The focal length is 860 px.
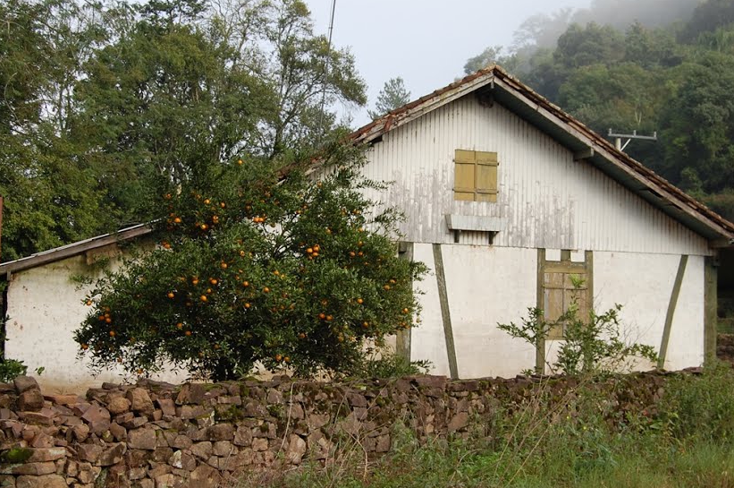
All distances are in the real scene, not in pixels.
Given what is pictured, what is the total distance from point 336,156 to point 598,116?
48.7 m

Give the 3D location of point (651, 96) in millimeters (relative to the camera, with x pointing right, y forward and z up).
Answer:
(19769, 59638, 10261)

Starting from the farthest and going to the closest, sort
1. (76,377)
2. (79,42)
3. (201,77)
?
(201,77) > (79,42) > (76,377)

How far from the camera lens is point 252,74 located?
106ft

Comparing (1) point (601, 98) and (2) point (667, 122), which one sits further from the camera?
(1) point (601, 98)

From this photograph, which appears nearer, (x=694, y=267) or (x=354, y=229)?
(x=354, y=229)

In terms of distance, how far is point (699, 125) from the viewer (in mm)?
44190

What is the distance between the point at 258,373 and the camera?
9.17 m

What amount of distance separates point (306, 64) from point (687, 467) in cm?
2657

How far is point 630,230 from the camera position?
593 inches

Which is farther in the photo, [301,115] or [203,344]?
[301,115]

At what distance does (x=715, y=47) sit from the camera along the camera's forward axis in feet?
235

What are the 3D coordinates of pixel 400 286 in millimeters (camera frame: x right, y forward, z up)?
(363, 9222, -449)

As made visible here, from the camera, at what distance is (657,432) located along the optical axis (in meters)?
9.29

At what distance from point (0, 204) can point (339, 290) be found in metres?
8.97

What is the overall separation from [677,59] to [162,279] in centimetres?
7539

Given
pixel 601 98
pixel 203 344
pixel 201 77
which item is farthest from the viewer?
pixel 601 98

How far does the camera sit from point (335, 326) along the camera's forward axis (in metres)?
8.57

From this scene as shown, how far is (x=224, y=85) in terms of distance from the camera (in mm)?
30675

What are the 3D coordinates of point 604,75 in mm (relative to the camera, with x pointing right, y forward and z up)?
(17563, 63315, 12417)

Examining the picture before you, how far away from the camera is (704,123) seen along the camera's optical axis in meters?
43.7

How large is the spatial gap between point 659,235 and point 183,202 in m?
9.48

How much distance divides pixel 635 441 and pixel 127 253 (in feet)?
23.4
